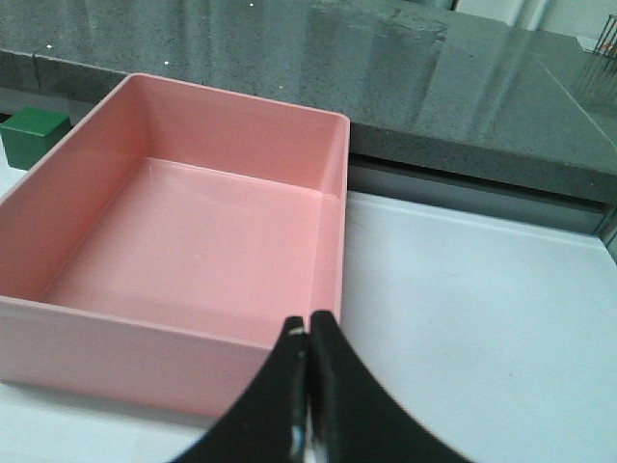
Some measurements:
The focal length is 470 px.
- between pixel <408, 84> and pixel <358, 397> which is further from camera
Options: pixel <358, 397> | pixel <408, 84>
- pixel <408, 84>
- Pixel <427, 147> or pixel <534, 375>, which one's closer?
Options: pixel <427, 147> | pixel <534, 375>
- pixel <534, 375>
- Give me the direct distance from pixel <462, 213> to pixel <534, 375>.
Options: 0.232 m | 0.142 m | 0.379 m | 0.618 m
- 0.232 m
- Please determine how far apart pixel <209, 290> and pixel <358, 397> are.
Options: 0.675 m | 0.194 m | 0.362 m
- 0.362 m
